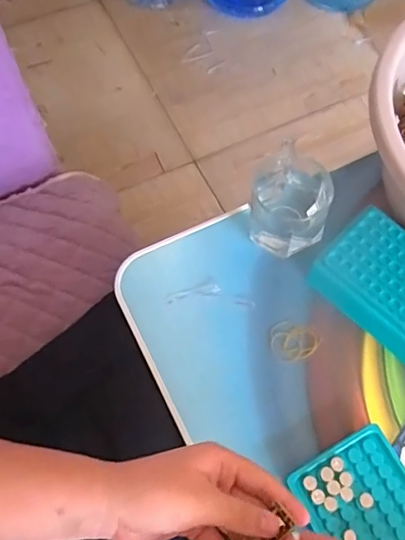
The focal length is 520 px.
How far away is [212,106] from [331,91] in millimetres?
305

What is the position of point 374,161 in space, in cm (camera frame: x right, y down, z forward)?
(19.5, -12.1, 56.9)

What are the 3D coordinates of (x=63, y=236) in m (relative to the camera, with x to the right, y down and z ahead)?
(-0.165, -0.041, 0.637)

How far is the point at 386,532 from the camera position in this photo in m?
0.410

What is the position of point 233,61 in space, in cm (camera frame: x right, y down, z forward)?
(8.5, -54.3, 135.1)

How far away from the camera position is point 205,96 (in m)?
1.334

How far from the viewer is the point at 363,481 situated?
0.427m

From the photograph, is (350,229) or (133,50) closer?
(350,229)

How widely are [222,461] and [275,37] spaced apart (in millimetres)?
1314

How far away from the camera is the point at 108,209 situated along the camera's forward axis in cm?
66.4

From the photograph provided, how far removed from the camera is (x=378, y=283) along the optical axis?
18.61 inches

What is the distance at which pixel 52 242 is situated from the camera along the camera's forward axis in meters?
0.628

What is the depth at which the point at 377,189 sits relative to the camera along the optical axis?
0.571 meters

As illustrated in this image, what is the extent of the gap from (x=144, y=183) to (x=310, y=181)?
72.9 cm

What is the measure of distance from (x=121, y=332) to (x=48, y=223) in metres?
0.206

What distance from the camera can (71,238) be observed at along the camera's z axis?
63.7cm

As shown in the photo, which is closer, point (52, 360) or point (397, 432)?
point (397, 432)

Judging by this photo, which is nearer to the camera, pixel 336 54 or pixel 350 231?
pixel 350 231

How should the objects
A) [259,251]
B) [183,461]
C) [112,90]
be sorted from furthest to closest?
[112,90], [259,251], [183,461]

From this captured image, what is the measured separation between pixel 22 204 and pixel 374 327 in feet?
1.481

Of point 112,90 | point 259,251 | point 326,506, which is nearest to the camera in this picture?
point 326,506

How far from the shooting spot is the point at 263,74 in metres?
1.361

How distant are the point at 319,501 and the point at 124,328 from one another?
23.8cm
